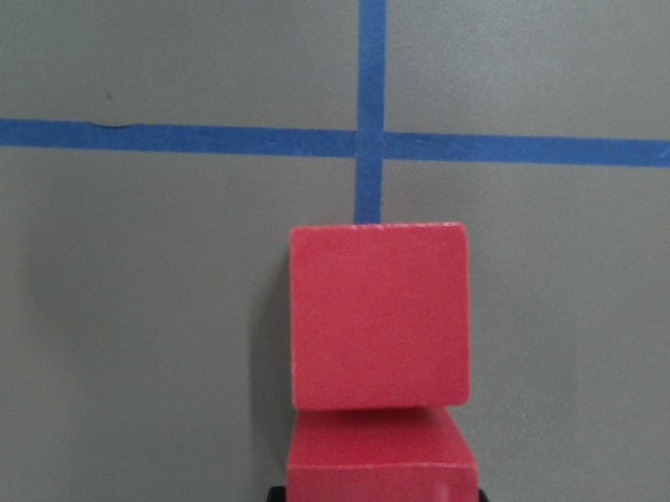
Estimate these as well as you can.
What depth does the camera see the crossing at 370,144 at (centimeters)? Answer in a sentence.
The camera sees the crossing at 370,144 at a depth of 17.9 centimetres.
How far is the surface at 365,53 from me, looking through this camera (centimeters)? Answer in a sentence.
From the lens, the surface at 365,53 is about 17.8 centimetres away.
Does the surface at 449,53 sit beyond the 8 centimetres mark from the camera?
Yes
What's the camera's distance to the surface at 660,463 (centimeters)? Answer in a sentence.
Relative to the camera, the surface at 660,463 sits at a depth of 18.3 centimetres.
